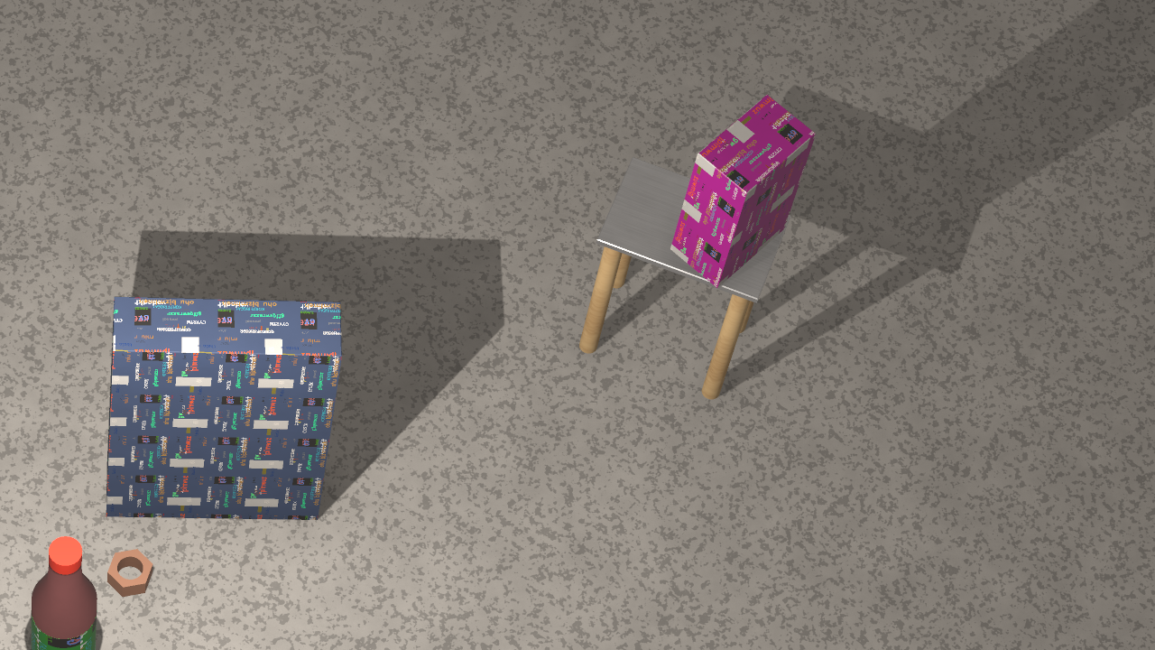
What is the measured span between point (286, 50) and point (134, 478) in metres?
0.60

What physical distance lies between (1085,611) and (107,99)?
1150mm

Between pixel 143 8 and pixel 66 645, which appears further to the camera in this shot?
pixel 143 8

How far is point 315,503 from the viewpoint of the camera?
3.42 meters

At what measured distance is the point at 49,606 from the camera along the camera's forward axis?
10.462 ft

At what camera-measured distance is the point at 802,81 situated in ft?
12.54

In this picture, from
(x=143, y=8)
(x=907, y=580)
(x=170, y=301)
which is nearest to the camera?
(x=170, y=301)

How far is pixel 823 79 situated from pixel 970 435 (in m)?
0.46

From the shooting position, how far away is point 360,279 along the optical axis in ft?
11.84

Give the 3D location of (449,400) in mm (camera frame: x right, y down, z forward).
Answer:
(-130, 77, 3547)

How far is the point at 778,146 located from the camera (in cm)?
331.0

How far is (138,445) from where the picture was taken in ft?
10.86

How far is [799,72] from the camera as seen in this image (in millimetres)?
3830

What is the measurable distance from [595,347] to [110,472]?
53.9cm

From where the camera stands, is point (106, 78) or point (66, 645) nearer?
point (66, 645)

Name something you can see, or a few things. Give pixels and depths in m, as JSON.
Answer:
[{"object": "bottle", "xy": [64, 602], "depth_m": 3.182}]

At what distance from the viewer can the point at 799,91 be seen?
3816 mm

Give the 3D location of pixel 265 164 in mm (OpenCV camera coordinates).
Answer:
(-328, -169, 3670)
